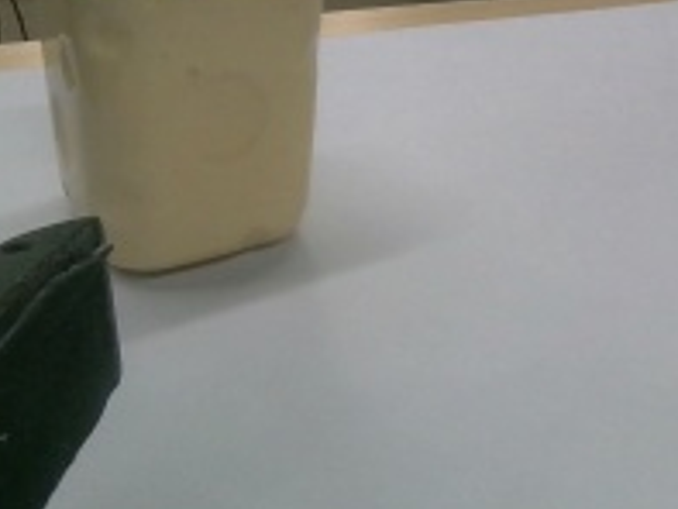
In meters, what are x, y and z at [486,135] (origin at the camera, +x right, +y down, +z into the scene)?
(0.078, -0.063, 0.387)

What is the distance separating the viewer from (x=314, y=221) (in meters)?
0.313

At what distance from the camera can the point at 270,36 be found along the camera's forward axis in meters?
0.237

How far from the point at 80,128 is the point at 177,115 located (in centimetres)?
3.2

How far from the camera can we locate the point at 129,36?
0.709ft

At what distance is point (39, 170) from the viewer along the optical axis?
1.081ft

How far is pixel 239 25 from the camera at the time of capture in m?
0.230

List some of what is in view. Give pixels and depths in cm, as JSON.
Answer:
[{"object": "cup", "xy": [184, 84], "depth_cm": 23.2}]

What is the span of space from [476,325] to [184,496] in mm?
115

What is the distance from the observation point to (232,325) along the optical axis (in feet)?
0.847

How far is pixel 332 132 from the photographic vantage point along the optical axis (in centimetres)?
37.9

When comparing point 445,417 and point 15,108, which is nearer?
point 445,417

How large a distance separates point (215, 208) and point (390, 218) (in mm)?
84

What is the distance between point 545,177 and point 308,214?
123 mm

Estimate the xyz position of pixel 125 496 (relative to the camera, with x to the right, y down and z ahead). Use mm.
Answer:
(-55, 63, 203)

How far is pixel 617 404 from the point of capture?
0.239m

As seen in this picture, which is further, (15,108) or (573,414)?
(15,108)
